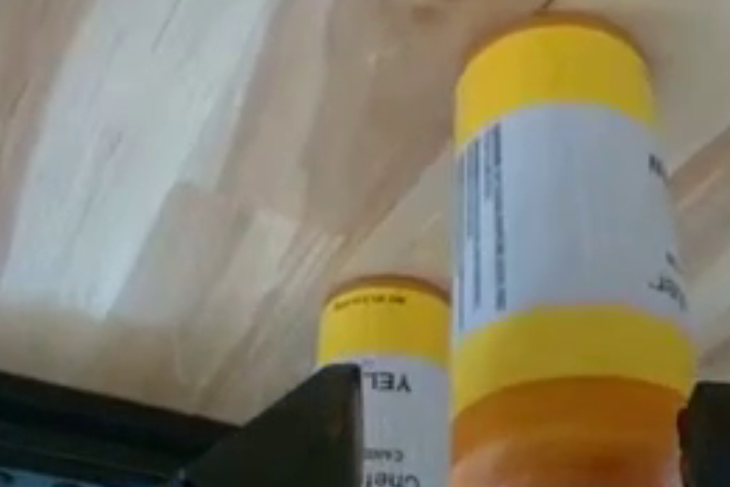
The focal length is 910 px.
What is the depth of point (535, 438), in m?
0.113
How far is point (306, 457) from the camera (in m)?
0.079
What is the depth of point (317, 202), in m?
0.194
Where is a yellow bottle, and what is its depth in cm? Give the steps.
Location: (574, 359)
Edges: (454, 384), (689, 379)
Span in the image = sqrt((689 - 454)**2 + (384 - 379)**2) = 235 px
True span ~ 3.2 cm
Distance = focal length * true span / span in the image = 910 * 3.2 / 235 = 12.4 cm
